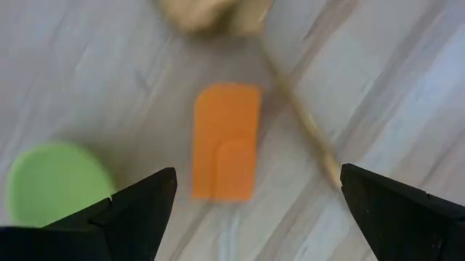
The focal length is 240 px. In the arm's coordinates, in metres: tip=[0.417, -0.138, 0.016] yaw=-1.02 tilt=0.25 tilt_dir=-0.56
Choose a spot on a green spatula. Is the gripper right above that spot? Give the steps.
Green spatula: pixel (54, 182)
Spot straight below the gripper: (248, 164)
Offset right in the image: about -0.089 m
Offset up in the image: about -0.001 m
Image right, in the arm's axes = (cos(yaw), sin(yaw)) = (cos(-1.02), sin(-1.02)) = (0.523, -0.852)
Image up, in the arm's axes = (-sin(yaw), cos(yaw)) = (0.852, 0.523)
Move = offset right * image right + offset up * image up = -0.089 * (0.523, -0.852) + (-0.001) * (0.852, 0.523) = (-0.047, 0.075) m
Goal = tip + move = (0.417, -0.138) + (-0.047, 0.075) = (0.370, -0.063) m
Length of the move = sqrt((-0.047)^2 + 0.075^2) = 0.089 m
Lined up (within 0.02 m)? 0.089 >= 0.02, so no
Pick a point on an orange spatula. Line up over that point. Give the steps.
Orange spatula: pixel (227, 141)
Spot straight below the gripper: (248, 164)
Offset right in the image: about -0.010 m
Offset up in the image: about 0.013 m
Image right, in the arm's axes = (cos(yaw), sin(yaw)) = (cos(-1.02), sin(-1.02)) = (0.523, -0.852)
Image up, in the arm's axes = (-sin(yaw), cos(yaw)) = (0.852, 0.523)
Move = offset right * image right + offset up * image up = -0.010 * (0.523, -0.852) + 0.013 * (0.852, 0.523) = (0.006, 0.015) m
Goal = tip + move = (0.417, -0.138) + (0.006, 0.015) = (0.423, -0.123) m
Length of the move = sqrt(0.006^2 + 0.015^2) = 0.016 m
Lined up already (within 0.02 m)? 0.016 < 0.02, so yes
